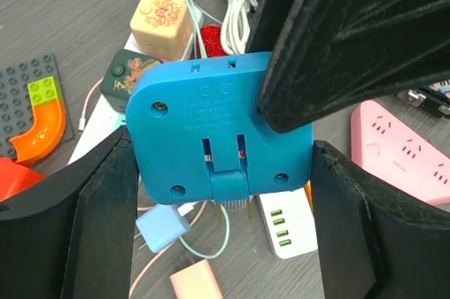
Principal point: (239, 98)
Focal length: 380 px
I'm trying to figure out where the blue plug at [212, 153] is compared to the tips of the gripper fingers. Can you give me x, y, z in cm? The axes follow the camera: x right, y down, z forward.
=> (-0.7, 0.1, -1.1)
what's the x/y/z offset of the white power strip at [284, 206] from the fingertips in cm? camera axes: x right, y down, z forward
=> (5.2, 9.7, 26.1)
